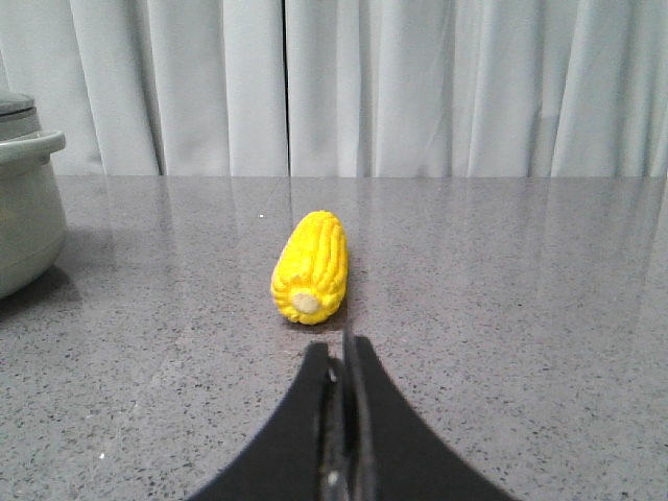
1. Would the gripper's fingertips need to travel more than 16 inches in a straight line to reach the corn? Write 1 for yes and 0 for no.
0
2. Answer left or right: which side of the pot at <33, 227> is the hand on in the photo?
right
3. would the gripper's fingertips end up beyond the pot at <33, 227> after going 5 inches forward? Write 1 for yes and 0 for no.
0
